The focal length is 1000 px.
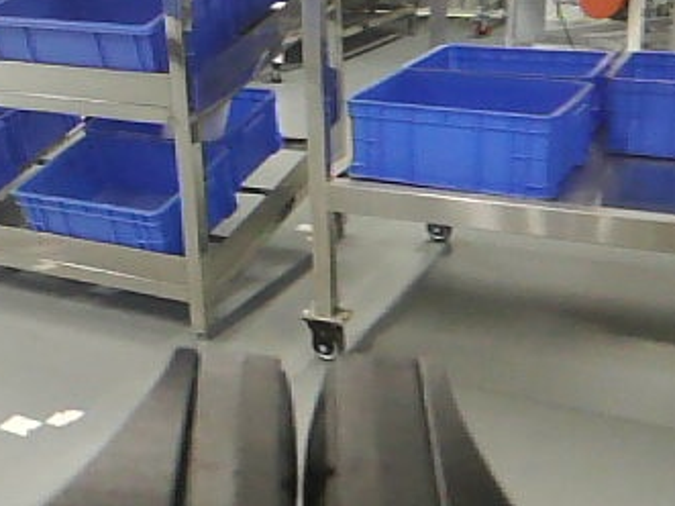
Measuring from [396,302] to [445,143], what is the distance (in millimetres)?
520

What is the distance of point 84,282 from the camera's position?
2.411m

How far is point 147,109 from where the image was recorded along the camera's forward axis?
199.2 cm

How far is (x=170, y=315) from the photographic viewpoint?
7.323 ft

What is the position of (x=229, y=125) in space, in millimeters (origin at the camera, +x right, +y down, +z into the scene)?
(-259, -306, 2388)

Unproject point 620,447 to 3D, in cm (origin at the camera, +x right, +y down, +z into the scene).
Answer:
(46.8, 32.2, 173.7)

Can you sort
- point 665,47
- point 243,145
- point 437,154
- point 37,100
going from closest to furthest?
point 437,154 < point 37,100 < point 243,145 < point 665,47

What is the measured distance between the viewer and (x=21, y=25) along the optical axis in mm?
2036

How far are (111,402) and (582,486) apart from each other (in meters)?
0.850

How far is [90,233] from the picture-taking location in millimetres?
2168

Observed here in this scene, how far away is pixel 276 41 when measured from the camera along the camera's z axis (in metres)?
2.316

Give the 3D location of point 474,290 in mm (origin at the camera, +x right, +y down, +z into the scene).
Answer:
(307, 84, 2313)

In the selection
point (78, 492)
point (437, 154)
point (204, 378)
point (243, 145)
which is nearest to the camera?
point (78, 492)

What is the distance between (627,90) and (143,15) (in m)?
1.073

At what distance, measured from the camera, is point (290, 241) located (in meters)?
2.617

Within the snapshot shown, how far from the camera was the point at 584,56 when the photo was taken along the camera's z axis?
7.317ft

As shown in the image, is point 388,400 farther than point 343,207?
No

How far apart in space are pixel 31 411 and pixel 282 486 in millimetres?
1888

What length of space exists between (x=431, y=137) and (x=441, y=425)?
1786mm

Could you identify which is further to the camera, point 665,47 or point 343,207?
point 665,47

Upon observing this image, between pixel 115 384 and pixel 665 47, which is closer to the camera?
pixel 115 384

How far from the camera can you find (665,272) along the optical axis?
2382 mm

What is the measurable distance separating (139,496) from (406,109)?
5.945 ft
